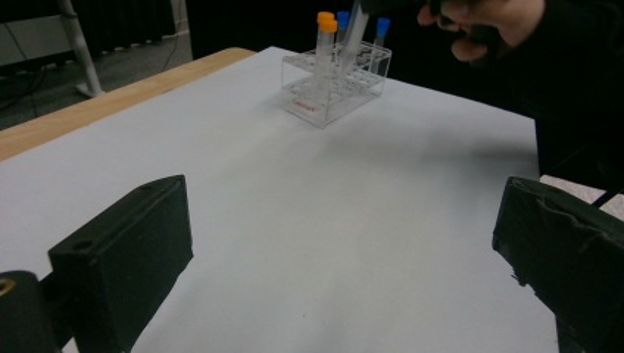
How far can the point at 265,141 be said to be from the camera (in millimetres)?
388

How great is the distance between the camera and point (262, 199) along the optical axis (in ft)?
1.02

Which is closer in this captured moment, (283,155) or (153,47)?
(283,155)

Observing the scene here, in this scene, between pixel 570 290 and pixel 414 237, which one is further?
pixel 414 237

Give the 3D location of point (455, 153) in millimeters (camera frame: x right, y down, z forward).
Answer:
(185, -30, 410)

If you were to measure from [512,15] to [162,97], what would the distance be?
42.4 cm

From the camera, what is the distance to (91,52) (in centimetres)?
201.1

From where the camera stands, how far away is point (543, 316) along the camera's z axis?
24.1 centimetres

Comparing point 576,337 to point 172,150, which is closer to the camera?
point 576,337

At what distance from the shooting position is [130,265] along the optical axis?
64mm

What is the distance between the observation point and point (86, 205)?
0.924 ft

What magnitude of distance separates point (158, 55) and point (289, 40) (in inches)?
55.49

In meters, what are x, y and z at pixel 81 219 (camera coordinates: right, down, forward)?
(-0.195, 0.036, 0.269)

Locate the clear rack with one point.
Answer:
(334, 91)

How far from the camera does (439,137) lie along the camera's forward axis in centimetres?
43.7

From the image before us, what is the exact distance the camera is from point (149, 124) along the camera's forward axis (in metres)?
0.39

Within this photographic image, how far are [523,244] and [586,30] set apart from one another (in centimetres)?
32.7

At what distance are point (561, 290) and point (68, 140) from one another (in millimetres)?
436
